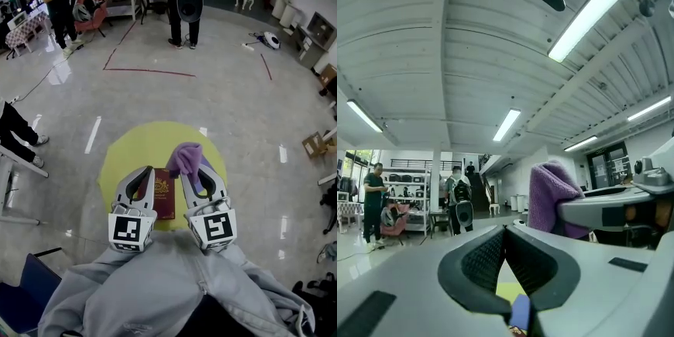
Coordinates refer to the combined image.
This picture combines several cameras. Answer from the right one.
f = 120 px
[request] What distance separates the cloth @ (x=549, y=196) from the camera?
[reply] approximately 14cm
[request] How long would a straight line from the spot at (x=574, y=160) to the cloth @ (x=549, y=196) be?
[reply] approximately 580cm
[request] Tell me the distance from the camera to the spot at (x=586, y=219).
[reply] approximately 11cm
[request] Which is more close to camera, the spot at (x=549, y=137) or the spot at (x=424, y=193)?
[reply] the spot at (x=424, y=193)
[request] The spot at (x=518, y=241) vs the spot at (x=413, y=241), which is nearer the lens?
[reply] the spot at (x=518, y=241)
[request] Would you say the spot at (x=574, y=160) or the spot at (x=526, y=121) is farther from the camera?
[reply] the spot at (x=574, y=160)
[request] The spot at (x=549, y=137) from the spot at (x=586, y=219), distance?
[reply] approximately 444cm
